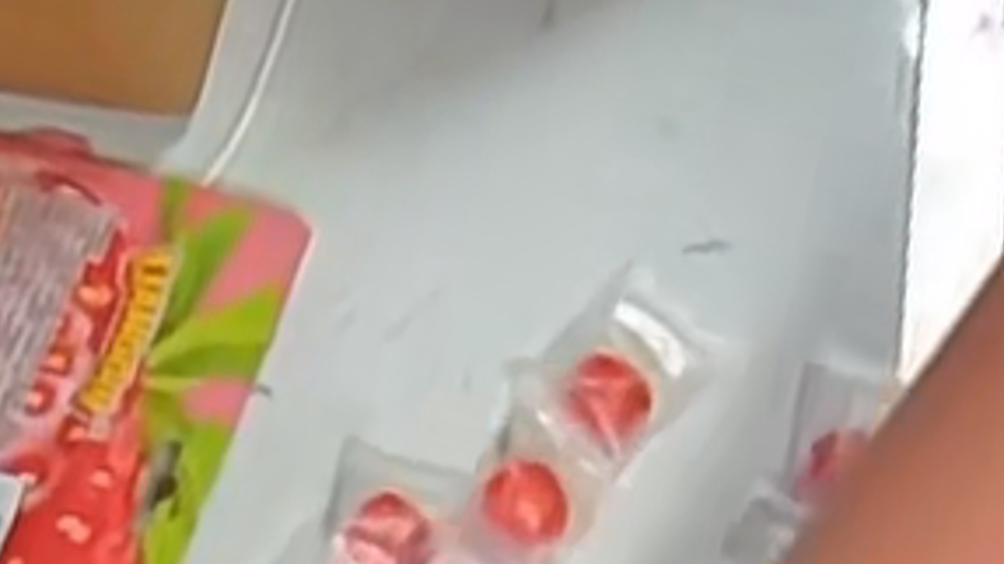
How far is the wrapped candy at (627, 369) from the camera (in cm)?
52.8
